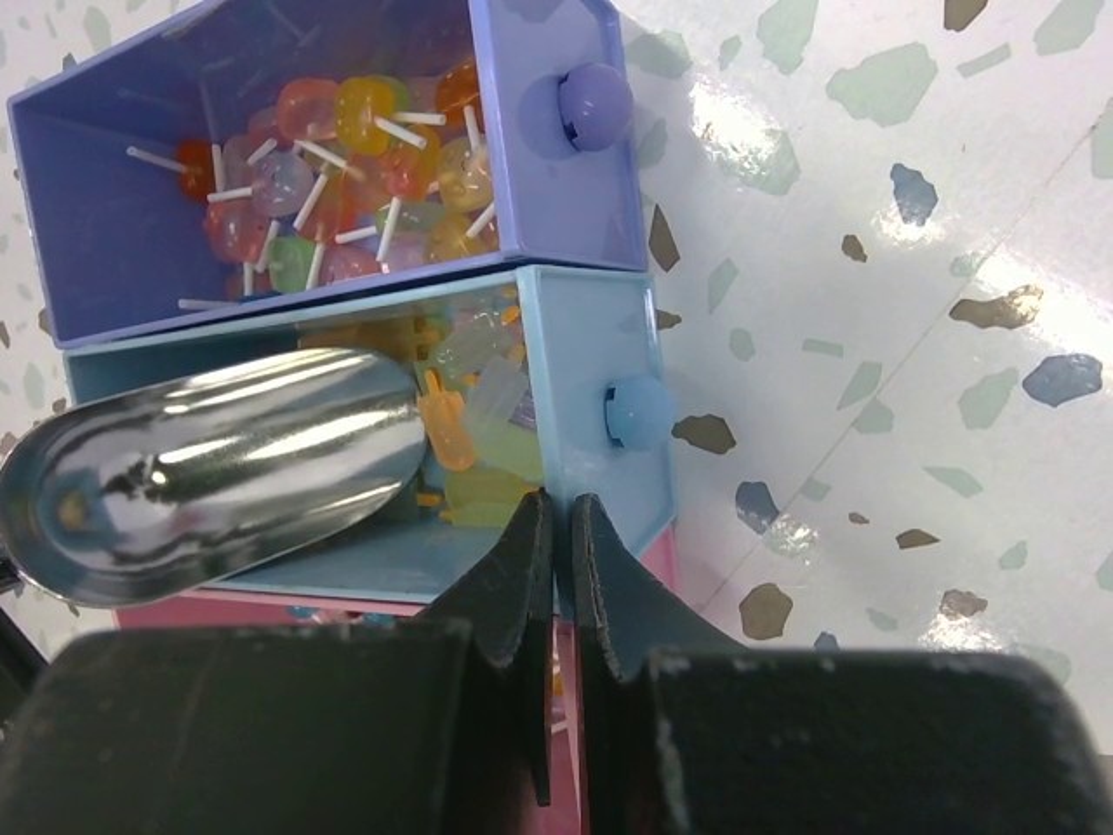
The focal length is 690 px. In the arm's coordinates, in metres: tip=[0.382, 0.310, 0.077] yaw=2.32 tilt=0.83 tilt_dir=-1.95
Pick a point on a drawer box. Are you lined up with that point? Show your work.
Drawer box: at (588, 331)
Spot straight below the gripper: (610, 483)
Gap right in the image ~ 0.000 m
Gap up in the image ~ 0.038 m
Image right, in the arm's axes = (cos(yaw), sin(yaw)) = (cos(2.32), sin(2.32)) = (-0.681, 0.732)
Image up, in the arm's axes = (-sin(yaw), cos(yaw)) = (-0.732, -0.681)
Move = gap right * image right + gap up * image up = 0.000 * (-0.681, 0.732) + 0.038 * (-0.732, -0.681) = (-0.028, -0.026) m
New position = tip + move = (0.382, 0.310) + (-0.028, -0.026) = (0.354, 0.284) m
Distance to move = sqrt((-0.028)**2 + (-0.026)**2) = 0.038 m
Lined up (within 0.02 m)? 0.038 >= 0.02, so no
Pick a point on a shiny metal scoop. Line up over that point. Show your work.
Shiny metal scoop: at (164, 487)
Spot straight below the gripper: (610, 483)
Gap right in the image ~ -0.111 m
Gap up in the image ~ -0.003 m
Image right, in the arm's axes = (cos(yaw), sin(yaw)) = (cos(2.32), sin(2.32)) = (-0.681, 0.732)
Image up, in the arm's axes = (-sin(yaw), cos(yaw)) = (-0.732, -0.681)
Move = gap right * image right + gap up * image up = -0.111 * (-0.681, 0.732) + (-0.003) * (-0.732, -0.681) = (0.078, -0.079) m
New position = tip + move = (0.382, 0.310) + (0.078, -0.079) = (0.460, 0.231) m
Distance to move = sqrt(0.078**2 + (-0.079)**2) = 0.111 m
Lined up already (within 0.02 m)? 0.111 >= 0.02, so no
